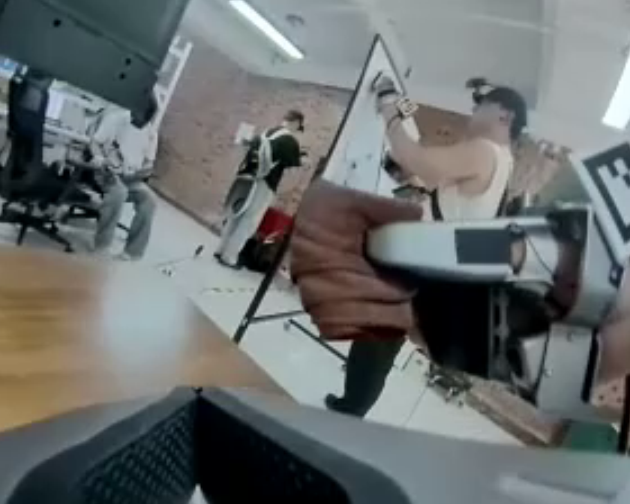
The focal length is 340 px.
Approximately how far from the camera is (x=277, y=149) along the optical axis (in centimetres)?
305.0

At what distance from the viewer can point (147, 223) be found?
2.224 meters

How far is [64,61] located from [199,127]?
408.9 centimetres

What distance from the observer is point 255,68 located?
12.857 feet

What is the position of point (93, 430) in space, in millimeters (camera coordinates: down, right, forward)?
(46, -50, 66)

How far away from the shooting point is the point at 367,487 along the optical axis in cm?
6.4

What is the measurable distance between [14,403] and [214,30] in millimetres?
4099

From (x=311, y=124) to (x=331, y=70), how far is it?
2.189 feet

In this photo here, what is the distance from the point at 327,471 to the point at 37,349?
0.969 feet

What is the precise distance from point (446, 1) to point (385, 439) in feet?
10.103

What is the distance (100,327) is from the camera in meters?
0.318

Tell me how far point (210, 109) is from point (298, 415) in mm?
4571

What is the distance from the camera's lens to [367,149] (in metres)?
1.572

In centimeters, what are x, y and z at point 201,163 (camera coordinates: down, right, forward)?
(-114.5, -140.4, 409.2)

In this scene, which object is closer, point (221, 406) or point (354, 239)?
point (221, 406)

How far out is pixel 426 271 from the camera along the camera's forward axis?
0.632 feet

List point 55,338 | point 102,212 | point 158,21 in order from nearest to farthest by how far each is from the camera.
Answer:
1. point 55,338
2. point 158,21
3. point 102,212

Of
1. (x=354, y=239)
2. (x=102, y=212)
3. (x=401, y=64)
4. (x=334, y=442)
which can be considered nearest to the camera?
(x=334, y=442)

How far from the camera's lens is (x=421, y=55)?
3.156m

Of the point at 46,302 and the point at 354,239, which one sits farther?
the point at 46,302

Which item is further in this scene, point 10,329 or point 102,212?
point 102,212

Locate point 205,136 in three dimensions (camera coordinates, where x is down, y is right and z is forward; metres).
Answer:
(-1.505, -1.337, 4.070)

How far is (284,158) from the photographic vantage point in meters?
3.095
